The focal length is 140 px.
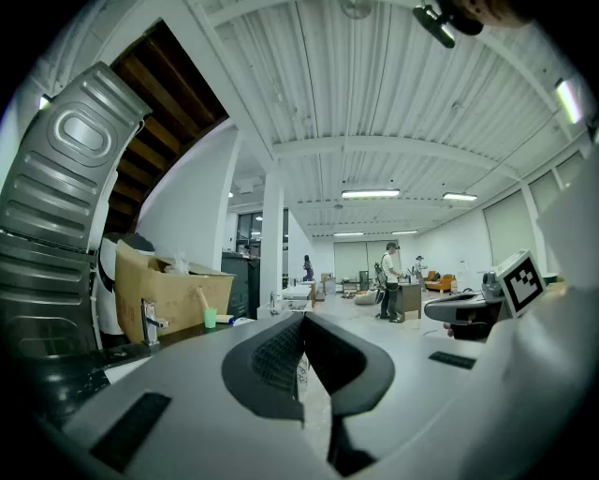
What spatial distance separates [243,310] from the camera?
1430 millimetres

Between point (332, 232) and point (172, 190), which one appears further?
point (332, 232)

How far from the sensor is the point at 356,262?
5.036 meters

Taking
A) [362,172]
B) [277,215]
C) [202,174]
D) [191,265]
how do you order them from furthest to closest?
[362,172] → [277,215] → [202,174] → [191,265]

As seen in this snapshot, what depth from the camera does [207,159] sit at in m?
1.295

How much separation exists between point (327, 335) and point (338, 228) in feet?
16.359

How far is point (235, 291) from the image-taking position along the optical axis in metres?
1.355

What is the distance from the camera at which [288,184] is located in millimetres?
2704

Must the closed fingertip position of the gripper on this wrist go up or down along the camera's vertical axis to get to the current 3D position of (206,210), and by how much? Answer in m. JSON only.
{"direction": "up", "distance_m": 0.325}

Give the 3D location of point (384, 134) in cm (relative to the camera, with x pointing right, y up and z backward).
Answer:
(113.6, 146.2, -151.2)

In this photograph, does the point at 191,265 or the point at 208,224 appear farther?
the point at 208,224

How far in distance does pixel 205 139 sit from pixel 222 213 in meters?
1.292

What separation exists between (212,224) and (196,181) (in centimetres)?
66.2

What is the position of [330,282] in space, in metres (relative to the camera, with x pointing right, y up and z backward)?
(1.140, -1.634, -5.326)

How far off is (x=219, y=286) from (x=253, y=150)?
1.711m

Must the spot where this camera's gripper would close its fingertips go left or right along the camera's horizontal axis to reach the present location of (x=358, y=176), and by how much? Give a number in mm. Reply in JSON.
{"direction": "right", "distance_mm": 1110}

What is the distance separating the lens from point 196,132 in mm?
1164

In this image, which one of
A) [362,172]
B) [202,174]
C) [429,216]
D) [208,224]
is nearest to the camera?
[208,224]

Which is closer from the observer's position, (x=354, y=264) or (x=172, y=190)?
(x=172, y=190)

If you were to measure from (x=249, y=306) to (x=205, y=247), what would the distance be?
3.500 feet

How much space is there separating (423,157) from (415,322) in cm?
304.9

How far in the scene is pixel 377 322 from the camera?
2507mm

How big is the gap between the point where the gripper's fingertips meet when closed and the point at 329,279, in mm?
5547

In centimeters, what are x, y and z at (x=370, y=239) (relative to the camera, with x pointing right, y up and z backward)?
(257.5, 4.6, -501.0)

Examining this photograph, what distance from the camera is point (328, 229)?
16.117 feet

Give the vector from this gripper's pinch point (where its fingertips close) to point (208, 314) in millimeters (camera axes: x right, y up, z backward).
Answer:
(-460, -304, -458)

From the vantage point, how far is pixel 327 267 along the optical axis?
5.318 m
